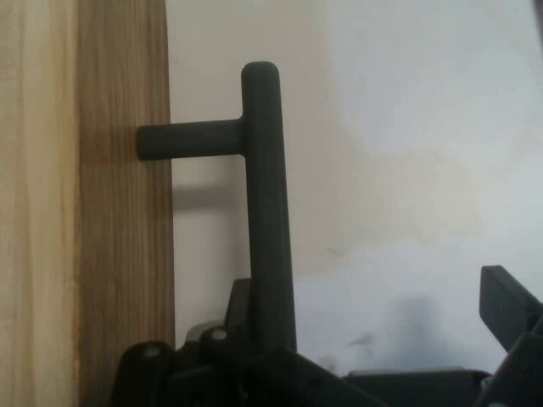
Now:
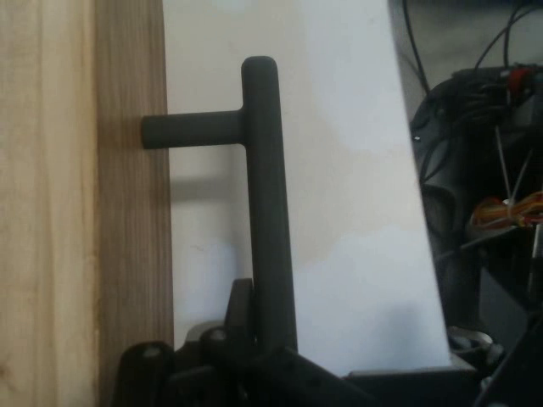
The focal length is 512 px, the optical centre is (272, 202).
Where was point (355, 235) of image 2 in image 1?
[505, 235]
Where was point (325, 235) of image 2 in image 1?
[471, 235]
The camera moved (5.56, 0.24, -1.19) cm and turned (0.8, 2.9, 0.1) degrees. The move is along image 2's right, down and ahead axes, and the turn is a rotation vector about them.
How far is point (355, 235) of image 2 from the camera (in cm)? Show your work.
In image 1: (505, 235)
Lens distortion: small
Without the rotation = (505, 235) rotated by (-0.8, -2.9, -0.1) degrees = (475, 241)
Parallax in x = 475 − 355 = 120 px
Pixels from centre = 475 − 272 = 203 px
Depth = (focal length × move right − pixels from centre × move ahead) / parallax = (512 × 5.56 − 203 × (-1.19)) / 120 = (2846.72 − (-241.57)) / 120 = 3088.29 / 120 = 25.7 cm
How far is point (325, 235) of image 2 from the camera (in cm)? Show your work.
In image 1: (471, 235)
Lens distortion: small
Without the rotation = (471, 235) rotated by (-0.8, -2.9, -0.1) degrees = (442, 241)
Parallax in x = 442 − 325 = 117 px
Pixels from centre = 442 − 272 = 170 px
Depth = (focal length × move right − pixels from centre × move ahead) / parallax = (512 × 5.56 − 170 × (-1.19)) / 117 = (2846.72 − (-202.3)) / 117 = 3049.02 / 117 = 26.1 cm
